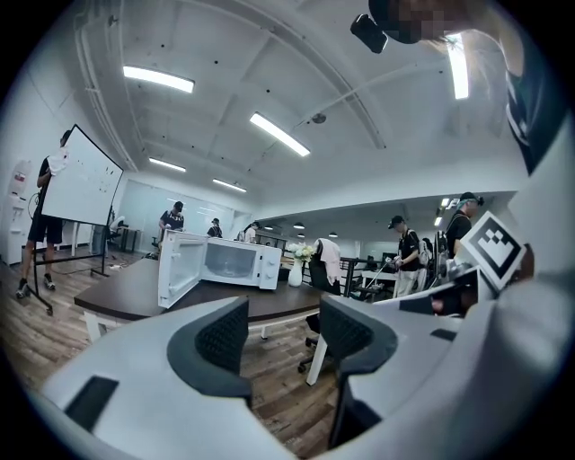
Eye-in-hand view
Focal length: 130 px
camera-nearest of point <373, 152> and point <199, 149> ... Point <373, 152>
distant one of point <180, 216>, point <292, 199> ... Point <292, 199>
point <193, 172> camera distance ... 4.58 m
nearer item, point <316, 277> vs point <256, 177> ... Point <316, 277>
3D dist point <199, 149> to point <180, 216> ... 2.86 m
